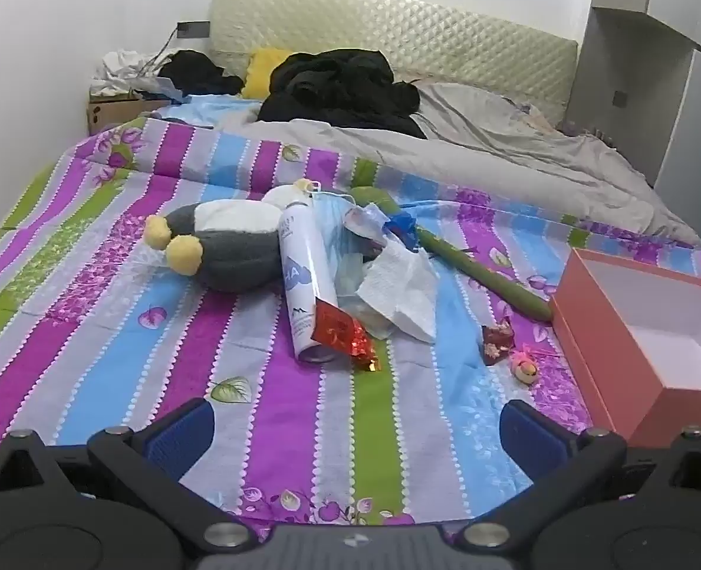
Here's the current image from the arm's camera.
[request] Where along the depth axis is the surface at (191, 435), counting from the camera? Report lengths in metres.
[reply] 0.116 m
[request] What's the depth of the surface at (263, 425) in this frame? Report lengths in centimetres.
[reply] 42.7 cm
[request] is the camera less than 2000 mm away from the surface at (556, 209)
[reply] yes
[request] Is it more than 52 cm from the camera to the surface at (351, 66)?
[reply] yes
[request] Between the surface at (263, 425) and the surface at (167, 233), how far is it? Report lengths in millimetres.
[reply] 320 mm
